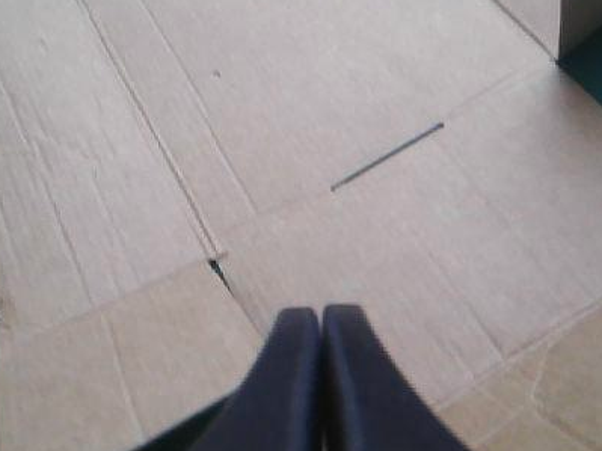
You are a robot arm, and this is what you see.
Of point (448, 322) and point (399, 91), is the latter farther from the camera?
Yes.

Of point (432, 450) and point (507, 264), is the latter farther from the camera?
Yes.

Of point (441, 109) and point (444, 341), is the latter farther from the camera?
No.

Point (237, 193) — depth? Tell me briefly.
It's about 33.6 centimeters away.

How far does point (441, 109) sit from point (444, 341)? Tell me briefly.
10.8 centimeters or so.

